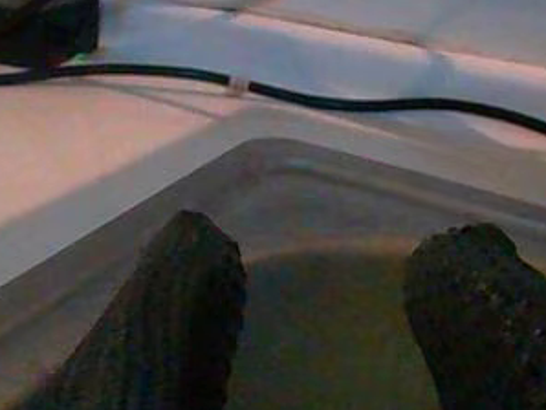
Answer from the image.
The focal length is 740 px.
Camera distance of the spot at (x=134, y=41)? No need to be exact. Approximately 0.41 m.
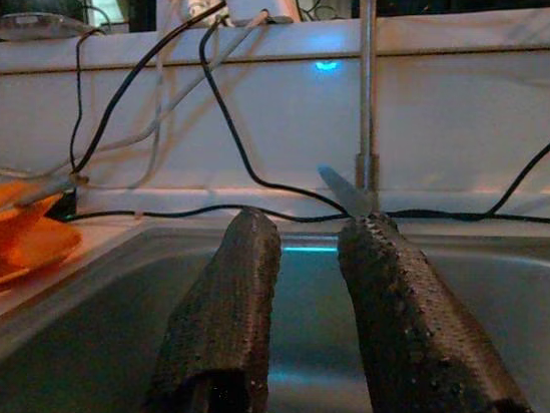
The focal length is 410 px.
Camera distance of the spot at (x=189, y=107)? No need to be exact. Approximately 0.50 m.
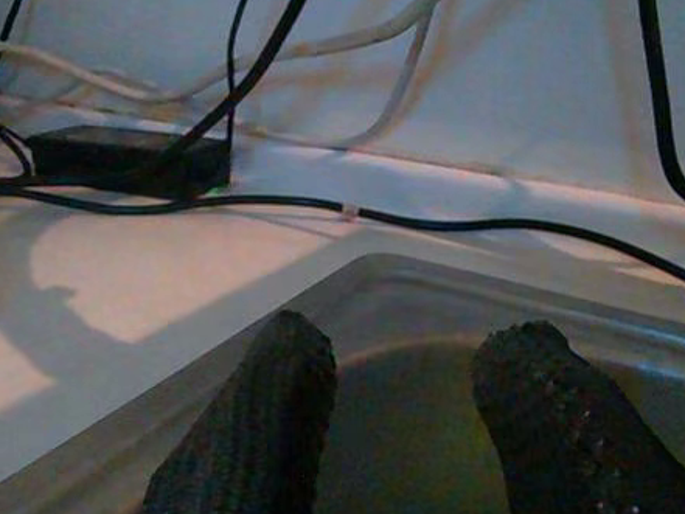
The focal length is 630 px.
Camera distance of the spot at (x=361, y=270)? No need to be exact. Approximately 0.32 m.
